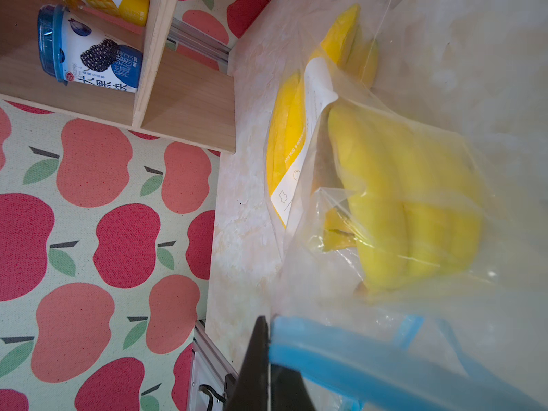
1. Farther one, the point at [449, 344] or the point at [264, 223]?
the point at [264, 223]
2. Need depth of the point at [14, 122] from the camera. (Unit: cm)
approx. 43.0 centimeters
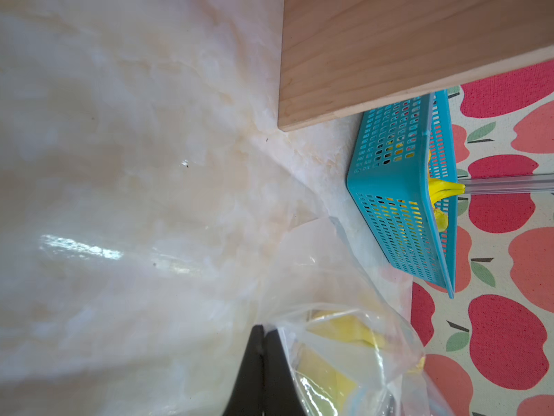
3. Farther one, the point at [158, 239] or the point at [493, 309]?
the point at [493, 309]
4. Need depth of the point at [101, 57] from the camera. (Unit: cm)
approx. 11.8 centimeters
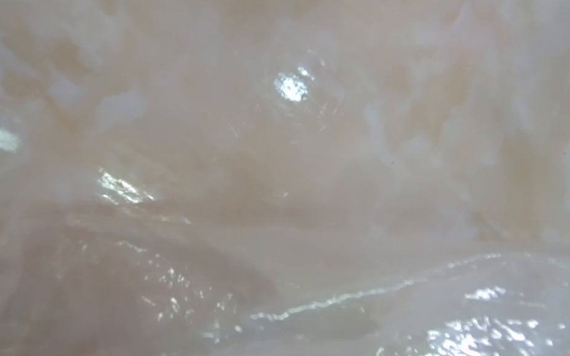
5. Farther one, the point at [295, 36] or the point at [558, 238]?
the point at [558, 238]
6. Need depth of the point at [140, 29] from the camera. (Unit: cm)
approx. 9.7 centimeters
